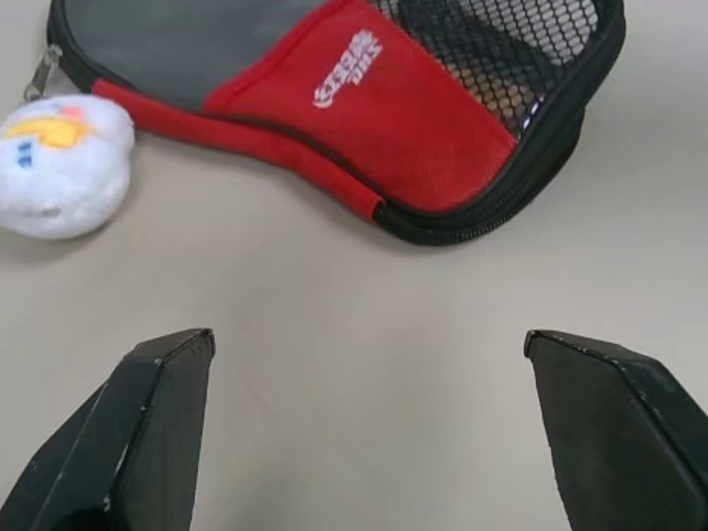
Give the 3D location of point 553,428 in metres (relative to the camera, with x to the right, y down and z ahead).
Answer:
(0.032, 0.026, 0.096)

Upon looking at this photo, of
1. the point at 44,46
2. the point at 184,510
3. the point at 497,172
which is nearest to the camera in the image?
the point at 184,510

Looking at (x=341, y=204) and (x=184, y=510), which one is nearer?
(x=184, y=510)

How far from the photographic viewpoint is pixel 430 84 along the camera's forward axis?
23.5 centimetres

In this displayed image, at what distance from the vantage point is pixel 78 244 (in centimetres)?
22.7

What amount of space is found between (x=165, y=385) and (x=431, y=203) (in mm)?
151

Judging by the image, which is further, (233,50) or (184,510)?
(233,50)

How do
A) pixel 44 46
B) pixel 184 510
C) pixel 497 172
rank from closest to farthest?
1. pixel 184 510
2. pixel 497 172
3. pixel 44 46

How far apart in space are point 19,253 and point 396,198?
14.7 centimetres

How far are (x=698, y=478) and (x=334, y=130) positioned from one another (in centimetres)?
18.7

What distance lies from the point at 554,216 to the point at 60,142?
0.178 metres

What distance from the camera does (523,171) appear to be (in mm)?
216

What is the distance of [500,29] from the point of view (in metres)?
0.254

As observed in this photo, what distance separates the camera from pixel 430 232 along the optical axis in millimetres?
210

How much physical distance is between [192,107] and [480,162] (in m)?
0.120

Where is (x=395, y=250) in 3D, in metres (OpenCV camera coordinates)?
(0.014, -0.005, 0.216)

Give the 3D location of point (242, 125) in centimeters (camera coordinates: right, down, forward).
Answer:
(-4.4, -5.6, 24.1)

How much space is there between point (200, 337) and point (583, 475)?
60mm

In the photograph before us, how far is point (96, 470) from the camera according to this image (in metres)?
0.060

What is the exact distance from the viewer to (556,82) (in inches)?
9.09

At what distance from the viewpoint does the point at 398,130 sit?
8.89 inches

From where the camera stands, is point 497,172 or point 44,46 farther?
point 44,46

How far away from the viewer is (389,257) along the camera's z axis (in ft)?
0.702
